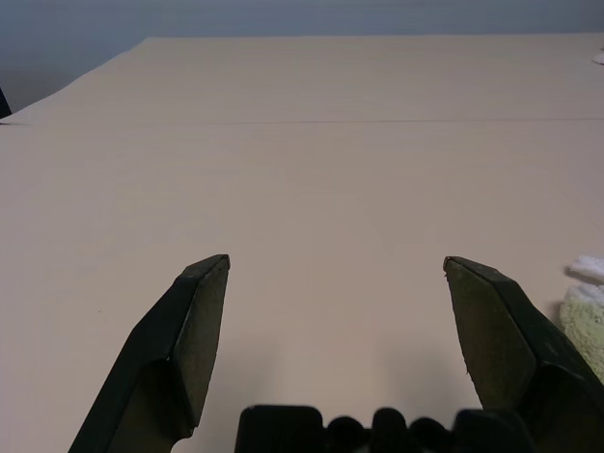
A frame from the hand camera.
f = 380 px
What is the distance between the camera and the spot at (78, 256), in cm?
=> Roughly 23.7 cm from the viewpoint.
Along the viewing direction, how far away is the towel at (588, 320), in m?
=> Close to 0.180 m.
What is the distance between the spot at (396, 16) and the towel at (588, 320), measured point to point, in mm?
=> That's roughly 894 mm.
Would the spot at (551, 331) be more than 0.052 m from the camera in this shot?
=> Yep
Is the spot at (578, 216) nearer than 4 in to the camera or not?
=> Nope
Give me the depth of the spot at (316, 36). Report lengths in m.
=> Close to 0.906 m.
